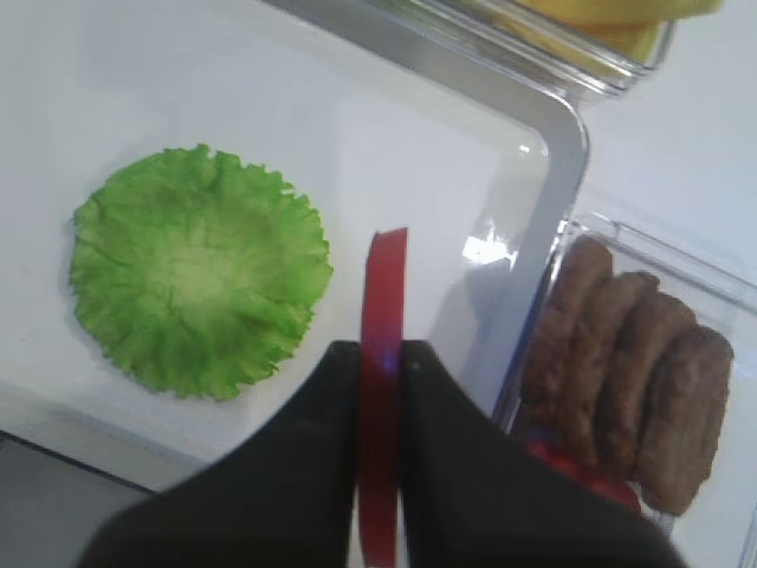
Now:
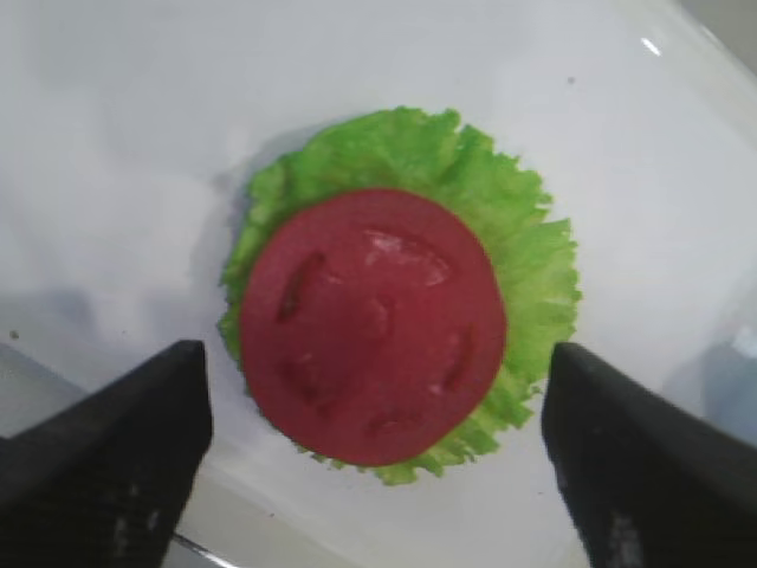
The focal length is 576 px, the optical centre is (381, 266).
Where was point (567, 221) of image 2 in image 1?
[305, 197]
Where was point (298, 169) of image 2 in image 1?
[105, 202]
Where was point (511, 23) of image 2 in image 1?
[248, 83]
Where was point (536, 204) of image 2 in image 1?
[281, 191]
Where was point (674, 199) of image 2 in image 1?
[400, 169]
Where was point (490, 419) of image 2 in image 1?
[283, 339]
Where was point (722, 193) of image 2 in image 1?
[434, 157]
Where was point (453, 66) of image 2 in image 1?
[215, 119]
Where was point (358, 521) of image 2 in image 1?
[223, 444]
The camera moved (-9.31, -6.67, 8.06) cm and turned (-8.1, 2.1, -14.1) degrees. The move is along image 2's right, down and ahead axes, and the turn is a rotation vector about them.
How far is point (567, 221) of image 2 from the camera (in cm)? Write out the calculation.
In image 1: (305, 197)
Lens distortion: small
Without the rotation = (305, 197) rotated by (8.1, -2.1, 14.1) degrees = (311, 93)
Shift in x = 311 - 567 = -256 px
Pixels from centre = 311 - 381 = -70 px
Depth = (focal length * move right - pixels from centre * move ahead) / shift = (576 * (-9.31) - (-70) * 8.06) / (-256) = (-5362.56 - (-564.2)) / (-256) = -4798.36 / (-256) = 18.7 cm
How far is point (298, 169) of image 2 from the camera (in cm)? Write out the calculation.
In image 1: (105, 202)
Lens distortion: small
Without the rotation = (105, 202) rotated by (8.1, -2.1, 14.1) degrees = (104, 44)
Shift in x = 104 - 298 = -194 px
Pixels from centre = 104 - 381 = -277 px
Depth = (focal length * move right - pixels from centre * move ahead) / shift = (576 * (-9.31) - (-277) * 8.06) / (-194) = (-5362.56 - (-2232.62)) / (-194) = -3129.94 / (-194) = 16.1 cm
